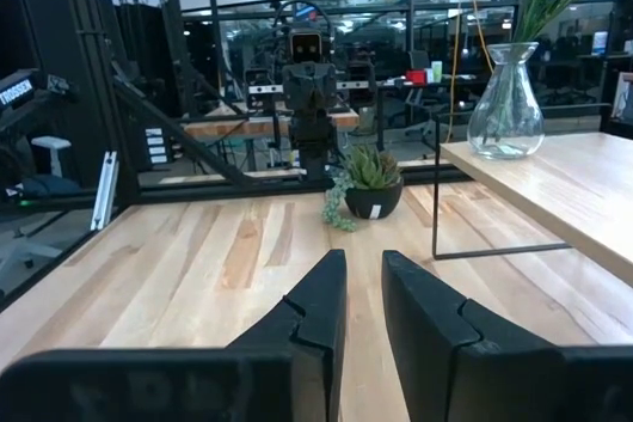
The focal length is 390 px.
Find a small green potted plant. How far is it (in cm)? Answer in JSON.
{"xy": [369, 181], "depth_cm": 57.4}
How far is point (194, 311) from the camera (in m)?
0.41
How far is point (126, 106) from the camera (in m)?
0.70
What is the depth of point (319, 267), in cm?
9.4
